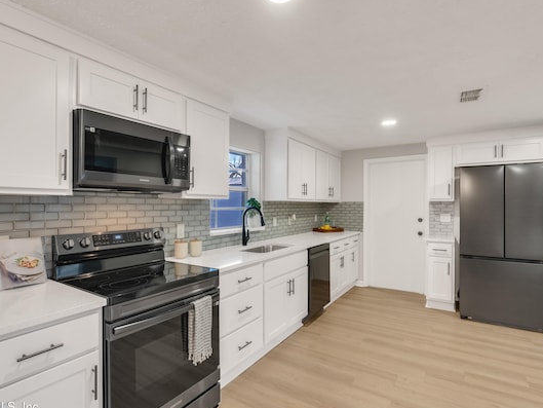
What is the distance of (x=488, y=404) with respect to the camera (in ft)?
7.33

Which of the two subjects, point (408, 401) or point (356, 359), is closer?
point (408, 401)

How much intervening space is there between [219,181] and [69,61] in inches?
53.2

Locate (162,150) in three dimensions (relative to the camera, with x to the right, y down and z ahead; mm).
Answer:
(-756, -368, 2119)

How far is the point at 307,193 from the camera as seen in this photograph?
427cm

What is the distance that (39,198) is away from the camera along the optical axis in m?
1.76

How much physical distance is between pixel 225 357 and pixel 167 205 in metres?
1.28

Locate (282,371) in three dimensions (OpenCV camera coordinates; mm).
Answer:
(89, 1389, 2577)

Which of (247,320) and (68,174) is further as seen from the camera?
(247,320)

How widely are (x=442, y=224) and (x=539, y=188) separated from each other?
115 centimetres

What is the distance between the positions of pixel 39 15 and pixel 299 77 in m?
1.60

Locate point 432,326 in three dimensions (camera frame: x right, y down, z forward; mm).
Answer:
(1835, 1401, 3659)

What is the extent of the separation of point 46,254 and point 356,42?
2.22 metres

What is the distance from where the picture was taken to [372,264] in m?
5.33

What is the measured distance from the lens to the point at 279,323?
3.01 meters

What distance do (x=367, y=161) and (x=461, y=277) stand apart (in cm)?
224

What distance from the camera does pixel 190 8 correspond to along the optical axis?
150cm

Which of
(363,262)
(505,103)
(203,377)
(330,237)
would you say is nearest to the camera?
(203,377)

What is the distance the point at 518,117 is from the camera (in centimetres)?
348

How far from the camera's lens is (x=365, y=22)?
5.39 feet

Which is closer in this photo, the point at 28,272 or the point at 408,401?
the point at 28,272

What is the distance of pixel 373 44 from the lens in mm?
1875

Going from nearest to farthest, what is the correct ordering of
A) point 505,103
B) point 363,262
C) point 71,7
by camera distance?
point 71,7 → point 505,103 → point 363,262
